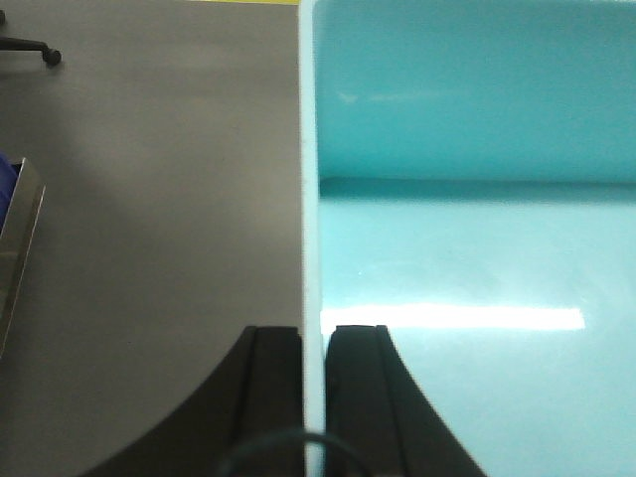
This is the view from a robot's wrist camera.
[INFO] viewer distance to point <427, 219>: 29.7 centimetres.
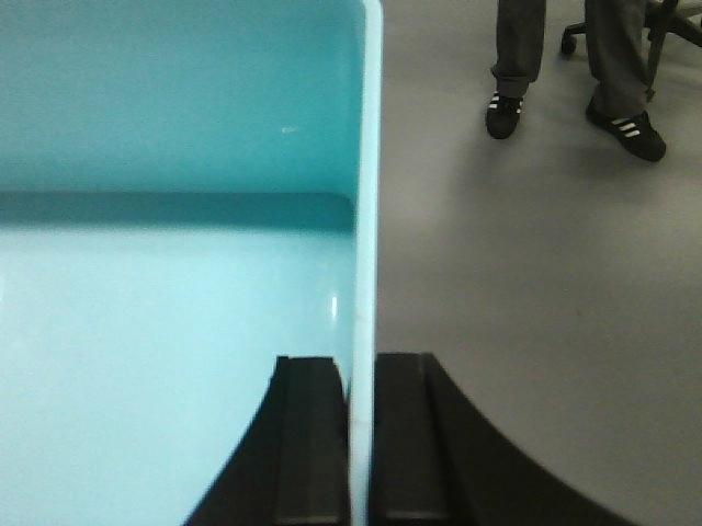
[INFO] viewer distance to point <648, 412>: 121.6 centimetres.
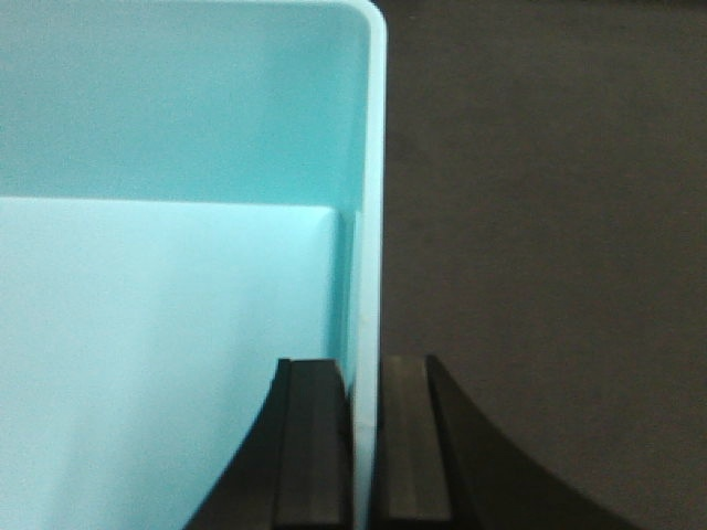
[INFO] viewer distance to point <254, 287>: 23.6 centimetres.
